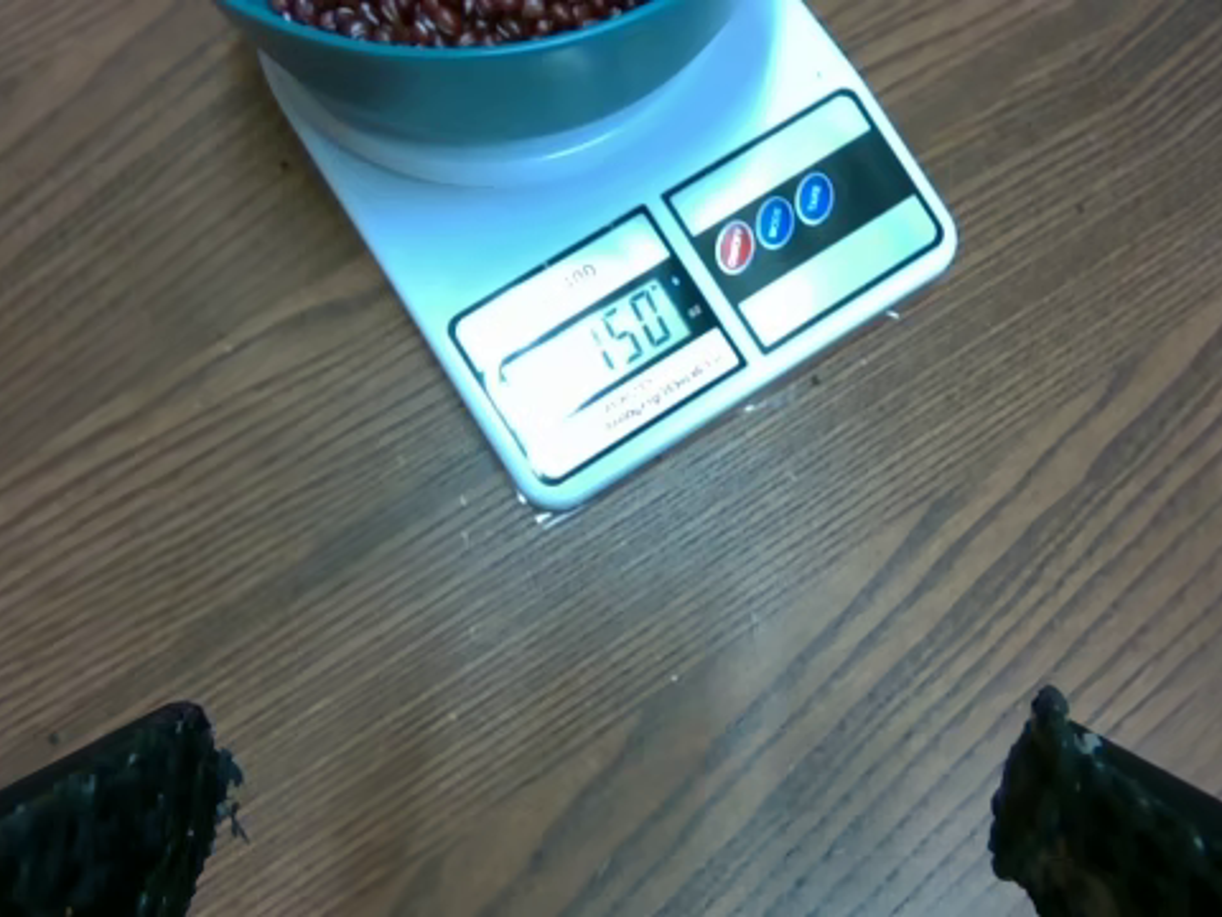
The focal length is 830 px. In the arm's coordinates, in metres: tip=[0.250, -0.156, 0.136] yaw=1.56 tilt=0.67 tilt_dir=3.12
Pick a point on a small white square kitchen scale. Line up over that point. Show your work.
Small white square kitchen scale: at (632, 258)
Going straight down, the gripper lands at: (618, 686)
Error right in the picture ~ 0.003 m
Error up in the picture ~ 0.120 m
Picture right, in the arm's axes = (cos(yaw), sin(yaw)) = (cos(1.56), sin(1.56)) = (0.011, 1.000)
Picture up, in the arm's axes = (-sin(yaw), cos(yaw)) = (-1.000, 0.011)
Move = error right * picture right + error up * picture up = 0.003 * (0.011, 1.000) + 0.120 * (-1.000, 0.011) = (-0.120, 0.004) m
Target = tip + move = (0.250, -0.156) + (-0.120, 0.004) = (0.130, -0.152) m
Distance to move = sqrt((-0.120)**2 + 0.004**2) = 0.120 m
Lined up already (within 0.02 m)? 0.120 >= 0.02, so no
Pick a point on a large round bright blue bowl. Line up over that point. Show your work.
Large round bright blue bowl: at (525, 90)
Going straight down, the gripper lands at: (618, 686)
Error right in the picture ~ -0.021 m
Error up in the picture ~ 0.127 m
Picture right, in the arm's axes = (cos(yaw), sin(yaw)) = (cos(1.56), sin(1.56)) = (0.011, 1.000)
Picture up, in the arm's axes = (-sin(yaw), cos(yaw)) = (-1.000, 0.011)
Move = error right * picture right + error up * picture up = -0.021 * (0.011, 1.000) + 0.127 * (-1.000, 0.011) = (-0.127, -0.020) m
Target = tip + move = (0.250, -0.156) + (-0.127, -0.020) = (0.123, -0.176) m
Distance to move = sqrt((-0.127)**2 + (-0.020)**2) = 0.129 m
Lined up already (within 0.02 m)? 0.129 >= 0.02, so no
